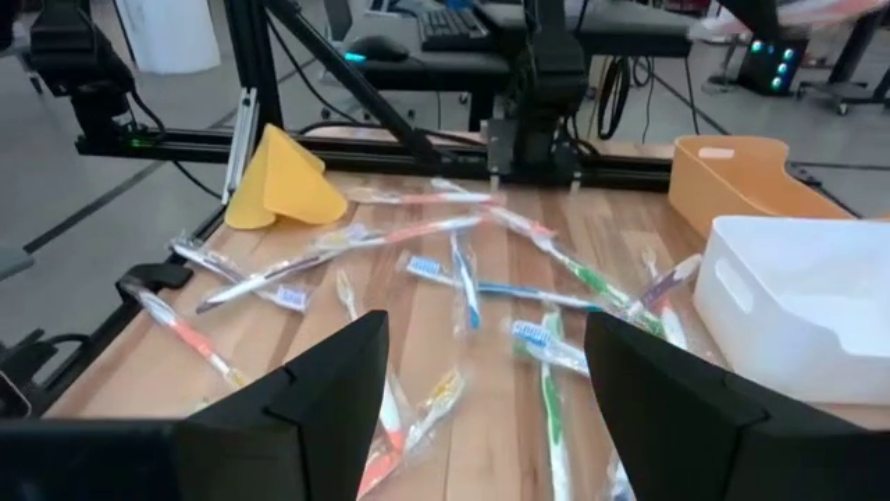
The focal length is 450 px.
TCP lateral offset to the toothbrush near (391, 419) (centimetres; use signs: + is right) ... -4.7
the toothbrush near (391, 419) depth along approach from fingertips (centimetres) ... 14.3
TCP vertical move in camera frame for the toothbrush near (391, 419) ... down
